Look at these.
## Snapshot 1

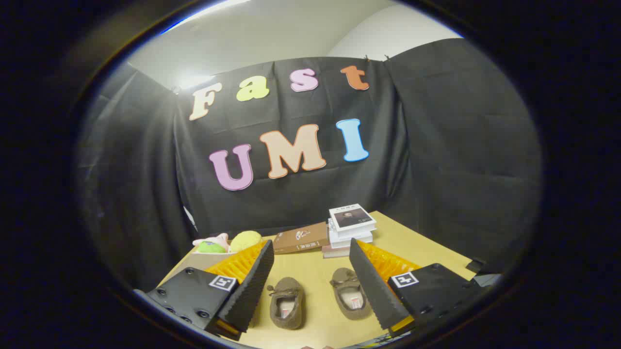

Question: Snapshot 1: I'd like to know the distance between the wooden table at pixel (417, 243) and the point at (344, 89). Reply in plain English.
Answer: Best guess: 1.149 m.

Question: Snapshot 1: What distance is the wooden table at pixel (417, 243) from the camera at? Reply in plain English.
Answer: It's 0.501 m away.

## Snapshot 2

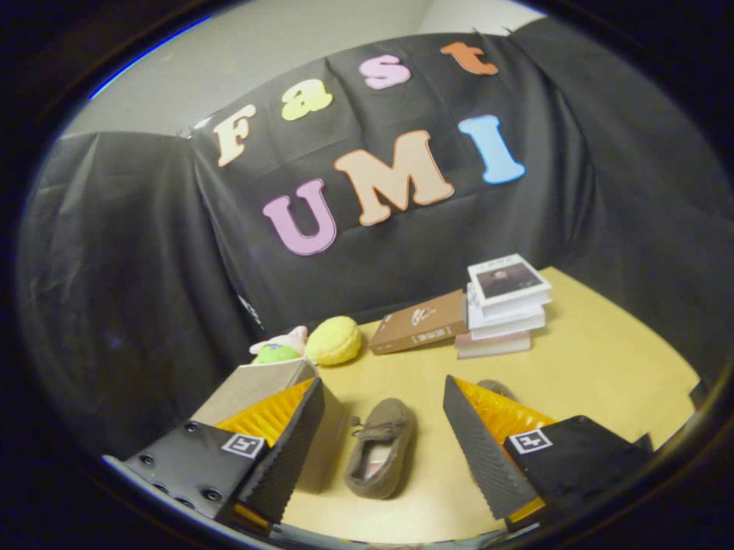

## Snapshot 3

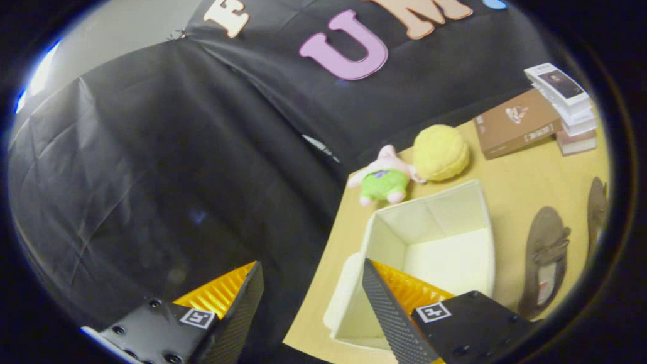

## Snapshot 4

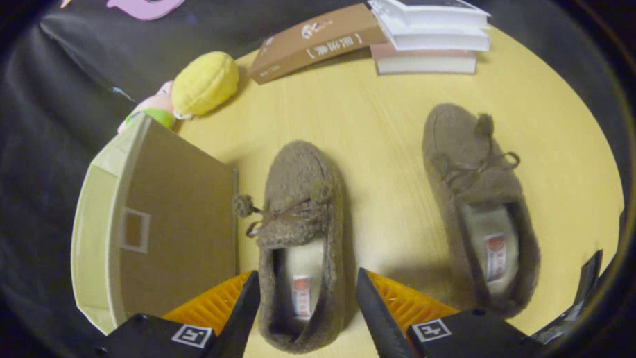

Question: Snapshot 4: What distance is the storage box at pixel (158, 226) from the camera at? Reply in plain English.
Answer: Somewhere near 0.171 m.

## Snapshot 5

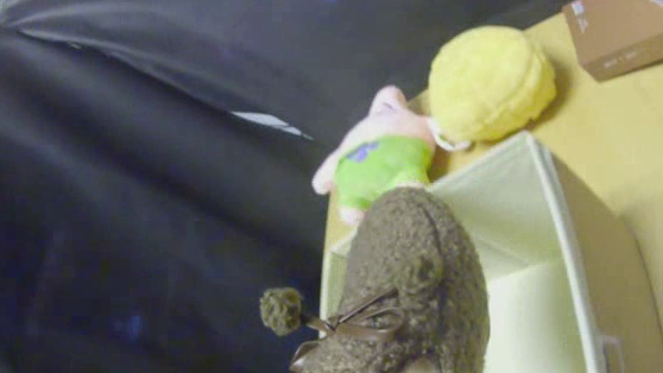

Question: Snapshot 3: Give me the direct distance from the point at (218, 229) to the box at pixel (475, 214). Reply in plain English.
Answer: roughly 0.668 m

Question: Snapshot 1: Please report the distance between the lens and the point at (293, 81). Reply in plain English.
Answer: About 0.909 m from the camera.

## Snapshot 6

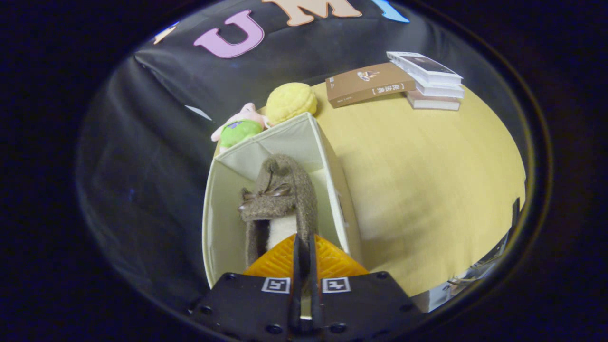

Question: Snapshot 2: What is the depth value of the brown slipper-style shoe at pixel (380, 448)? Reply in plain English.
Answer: About 0.285 m from the camera.

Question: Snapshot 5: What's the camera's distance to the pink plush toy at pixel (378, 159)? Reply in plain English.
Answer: Depth: 0.528 m.

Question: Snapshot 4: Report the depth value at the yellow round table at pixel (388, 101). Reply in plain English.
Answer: Maybe 0.302 m.

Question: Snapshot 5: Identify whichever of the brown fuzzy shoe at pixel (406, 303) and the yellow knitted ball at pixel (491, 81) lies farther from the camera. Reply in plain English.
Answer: The yellow knitted ball is further.

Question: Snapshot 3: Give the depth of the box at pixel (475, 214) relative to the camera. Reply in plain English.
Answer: Close to 0.293 m.

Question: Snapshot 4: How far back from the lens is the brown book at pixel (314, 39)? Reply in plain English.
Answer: Approximately 0.344 m.

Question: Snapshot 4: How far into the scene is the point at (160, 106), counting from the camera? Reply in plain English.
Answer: The camera is 0.447 m from the point at (160, 106).

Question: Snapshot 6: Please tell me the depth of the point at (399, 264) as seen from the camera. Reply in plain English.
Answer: Somewhere near 0.194 m.

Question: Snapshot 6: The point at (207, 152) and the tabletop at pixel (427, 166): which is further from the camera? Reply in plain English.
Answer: The point at (207, 152), by depth.

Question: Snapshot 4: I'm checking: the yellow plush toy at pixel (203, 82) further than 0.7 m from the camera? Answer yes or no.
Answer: No.

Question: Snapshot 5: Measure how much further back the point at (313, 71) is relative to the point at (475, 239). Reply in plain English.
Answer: 0.597 m behind.

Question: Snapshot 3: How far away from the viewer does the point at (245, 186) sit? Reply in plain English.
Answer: 0.687 m from the camera.

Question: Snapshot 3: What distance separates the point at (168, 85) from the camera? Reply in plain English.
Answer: Somewhere near 0.556 m.

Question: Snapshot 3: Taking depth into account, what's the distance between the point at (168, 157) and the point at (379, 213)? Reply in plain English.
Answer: About 0.634 m apart.

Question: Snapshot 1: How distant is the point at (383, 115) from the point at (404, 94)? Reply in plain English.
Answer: 0.306 m or so.

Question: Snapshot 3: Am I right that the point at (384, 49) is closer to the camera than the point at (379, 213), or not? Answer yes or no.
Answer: No.

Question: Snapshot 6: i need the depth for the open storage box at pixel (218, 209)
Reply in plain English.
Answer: Roughly 0.230 m from the viewpoint.

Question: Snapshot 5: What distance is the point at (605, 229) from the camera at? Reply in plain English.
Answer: The depth is 0.192 m.

